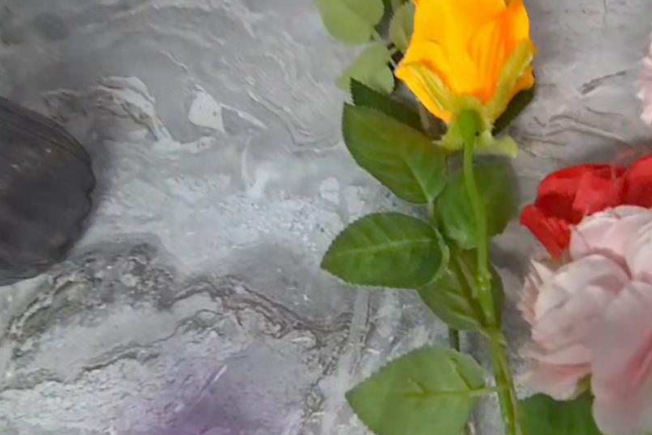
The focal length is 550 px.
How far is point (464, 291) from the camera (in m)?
0.213
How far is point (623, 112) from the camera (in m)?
0.267
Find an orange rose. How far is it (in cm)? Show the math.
Pixel: (467, 41)
Endpoints: (410, 37), (531, 66)
Apparent size = sqrt((531 - 410)^2 + (66 - 37)^2) = 124 px
Real size: about 5.8 cm
Depth = focal length * real size / apparent size = 550 * 5.8 / 124 = 25.7 cm
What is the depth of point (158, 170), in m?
0.346
